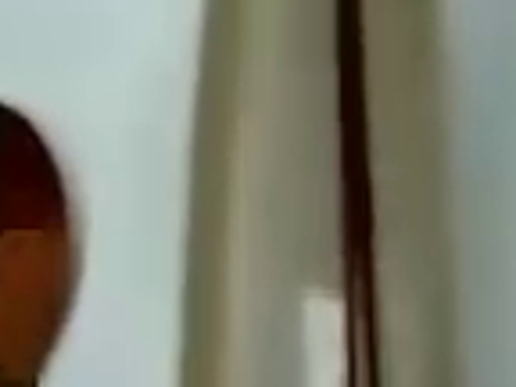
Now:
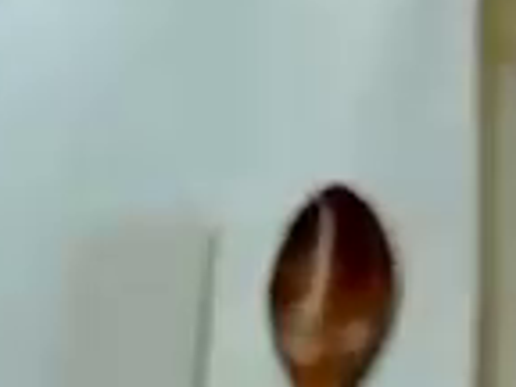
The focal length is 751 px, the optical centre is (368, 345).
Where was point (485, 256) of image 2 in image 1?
[202, 178]
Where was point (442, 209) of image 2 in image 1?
[150, 111]
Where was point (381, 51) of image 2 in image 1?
out of view
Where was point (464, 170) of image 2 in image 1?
[184, 55]
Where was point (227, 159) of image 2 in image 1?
out of view
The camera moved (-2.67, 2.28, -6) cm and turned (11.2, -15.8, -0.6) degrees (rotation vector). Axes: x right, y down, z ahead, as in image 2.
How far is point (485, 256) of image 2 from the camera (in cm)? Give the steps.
Same point in image 1: (202, 178)
Lens distortion: too large to triangulate
Depth by eye ≈ 22.8 cm
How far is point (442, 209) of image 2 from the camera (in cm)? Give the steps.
Same point in image 1: (150, 111)
Lens distortion: too large to triangulate
Depth by eye ≈ 24.0 cm
